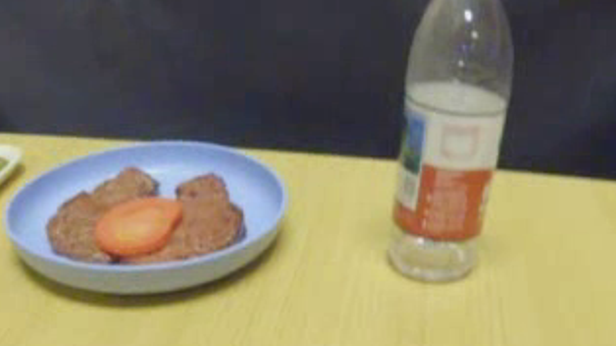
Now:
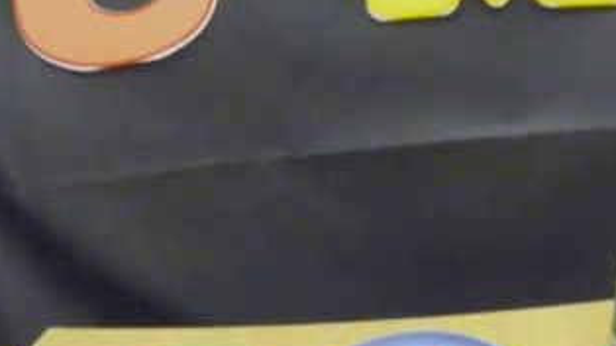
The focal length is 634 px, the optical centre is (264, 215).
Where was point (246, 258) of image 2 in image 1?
[74, 77]
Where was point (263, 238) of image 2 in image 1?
[94, 57]
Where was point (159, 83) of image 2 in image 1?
out of view
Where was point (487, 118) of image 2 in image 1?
out of view
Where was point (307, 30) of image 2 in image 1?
out of view
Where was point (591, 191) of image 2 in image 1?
hidden
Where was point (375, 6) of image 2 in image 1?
out of view
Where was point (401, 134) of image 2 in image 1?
out of view
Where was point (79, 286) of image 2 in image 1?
out of view
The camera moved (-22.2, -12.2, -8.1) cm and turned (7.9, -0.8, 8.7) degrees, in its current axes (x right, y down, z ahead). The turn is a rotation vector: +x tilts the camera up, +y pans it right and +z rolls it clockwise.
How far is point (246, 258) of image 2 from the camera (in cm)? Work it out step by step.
Same point in image 1: (74, 77)
Lens distortion: too large to triangulate
Estimated depth ≈ 85.5 cm
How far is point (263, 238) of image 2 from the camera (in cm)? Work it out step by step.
Same point in image 1: (94, 57)
Lens distortion: too large to triangulate
Estimated depth ≈ 84.4 cm
